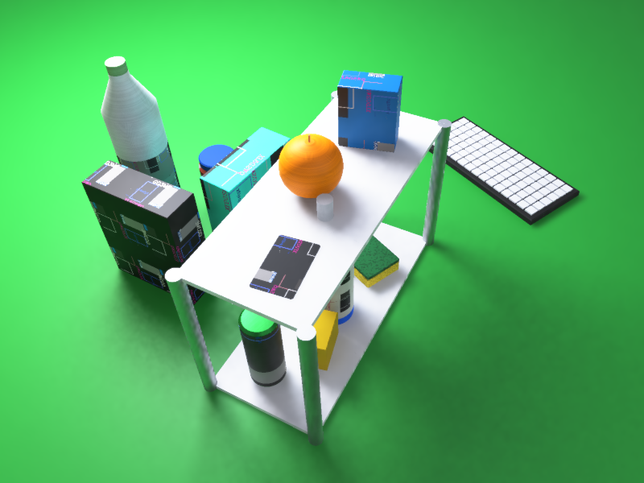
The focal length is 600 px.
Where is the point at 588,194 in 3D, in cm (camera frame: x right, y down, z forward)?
(49.6, -8.8, 111.2)

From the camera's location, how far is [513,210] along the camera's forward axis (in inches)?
42.41

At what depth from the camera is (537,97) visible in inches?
52.48

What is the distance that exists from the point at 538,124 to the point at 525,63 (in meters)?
0.244

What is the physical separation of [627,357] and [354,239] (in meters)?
0.472

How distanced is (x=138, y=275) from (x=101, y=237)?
135mm

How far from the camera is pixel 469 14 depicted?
161.0 centimetres

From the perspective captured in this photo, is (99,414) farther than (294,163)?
Yes

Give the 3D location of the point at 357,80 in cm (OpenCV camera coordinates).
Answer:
(4.5, -20.8, 77.0)

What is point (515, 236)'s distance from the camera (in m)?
1.045

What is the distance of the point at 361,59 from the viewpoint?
1.466 m

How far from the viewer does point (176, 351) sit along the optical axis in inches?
35.64

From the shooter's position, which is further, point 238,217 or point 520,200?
point 520,200

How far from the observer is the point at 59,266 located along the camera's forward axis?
3.388 ft

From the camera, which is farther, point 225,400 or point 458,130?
point 458,130

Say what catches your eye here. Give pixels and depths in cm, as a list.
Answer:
- box (369, 110): 77.9 cm
- keyboard (505, 172): 113.6 cm
- cap (324, 207): 71.3 cm
- bottle (136, 125): 92.8 cm

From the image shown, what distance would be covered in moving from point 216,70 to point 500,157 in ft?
2.357

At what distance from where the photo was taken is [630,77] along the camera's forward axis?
1.373 metres
